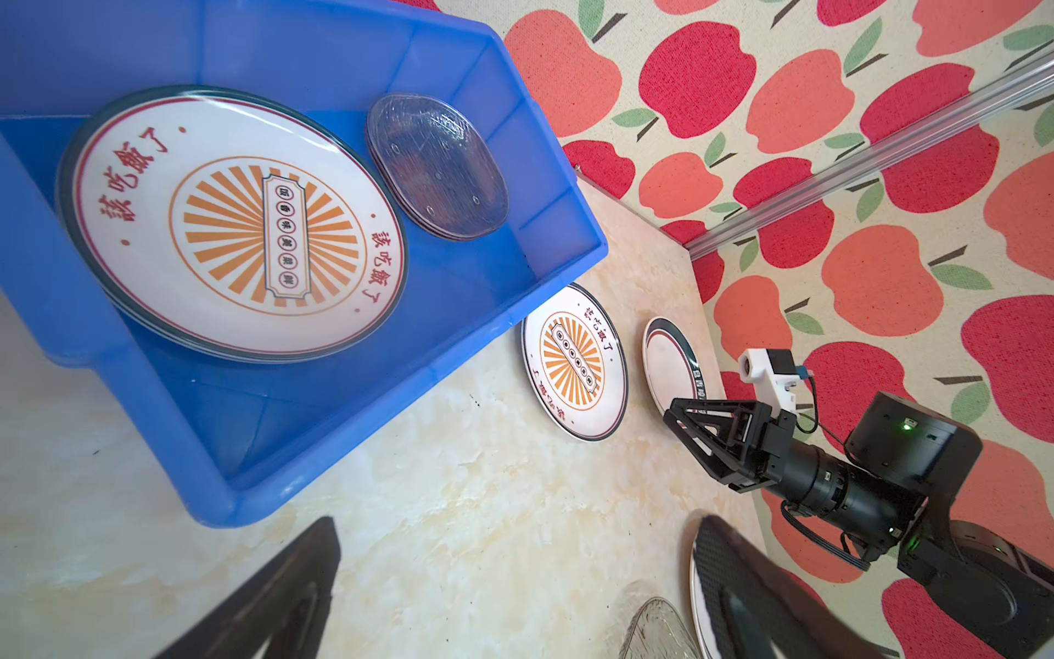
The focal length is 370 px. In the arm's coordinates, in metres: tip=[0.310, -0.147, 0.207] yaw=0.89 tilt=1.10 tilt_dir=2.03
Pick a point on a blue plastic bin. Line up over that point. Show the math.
Blue plastic bin: pixel (243, 429)
Spot straight below the gripper: (314, 531)
Error right in the picture ≈ -0.052 m
Error up in the picture ≈ 0.051 m
Picture right, in the arm's axes = (cos(yaw), sin(yaw)) = (cos(0.89), sin(0.89)) = (0.629, 0.777)
Picture up, in the arm's axes = (-sin(yaw), cos(yaw)) = (-0.777, 0.629)
Move = error right × picture right + error up × picture up = -0.052 × (0.629, 0.777) + 0.051 × (-0.777, 0.629) = (-0.072, -0.008) m
New position = tip + move = (0.310, -0.147) + (-0.072, -0.008) = (0.238, -0.155) m
Length of the move = √((-0.072)² + (-0.008)²) = 0.072 m
Already lined up (within 0.02 m)? 0.072 ≥ 0.02, so no
